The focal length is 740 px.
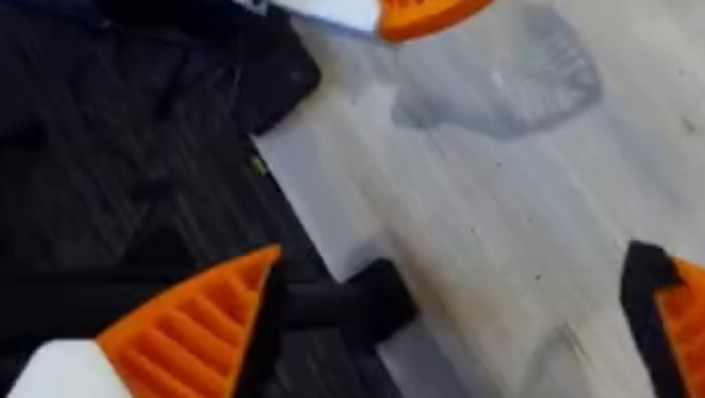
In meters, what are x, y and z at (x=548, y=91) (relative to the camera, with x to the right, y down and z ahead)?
(0.120, -0.066, 0.445)

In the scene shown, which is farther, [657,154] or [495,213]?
[495,213]

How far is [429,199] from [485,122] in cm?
6.1

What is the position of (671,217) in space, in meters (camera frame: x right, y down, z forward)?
(0.181, 0.010, 0.401)

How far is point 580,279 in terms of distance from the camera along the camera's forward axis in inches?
16.60

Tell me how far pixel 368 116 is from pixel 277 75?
76 millimetres

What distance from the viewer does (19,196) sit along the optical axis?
6.052 ft

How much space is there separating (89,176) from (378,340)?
1.42 meters

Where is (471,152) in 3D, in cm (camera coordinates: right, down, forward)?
(7.6, -2.9, 46.4)

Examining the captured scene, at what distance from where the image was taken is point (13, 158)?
186.7 cm

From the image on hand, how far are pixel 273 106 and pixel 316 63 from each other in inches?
1.65

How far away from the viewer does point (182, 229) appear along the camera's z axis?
1609mm

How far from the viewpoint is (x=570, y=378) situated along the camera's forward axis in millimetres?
417

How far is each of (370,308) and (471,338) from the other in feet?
0.21

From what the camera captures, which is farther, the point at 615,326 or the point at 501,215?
the point at 501,215

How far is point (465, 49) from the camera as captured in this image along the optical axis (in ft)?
1.56

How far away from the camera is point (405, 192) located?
48.4cm

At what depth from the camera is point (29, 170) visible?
1.84 m

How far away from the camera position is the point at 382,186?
492 millimetres

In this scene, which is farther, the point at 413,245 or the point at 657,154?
the point at 413,245
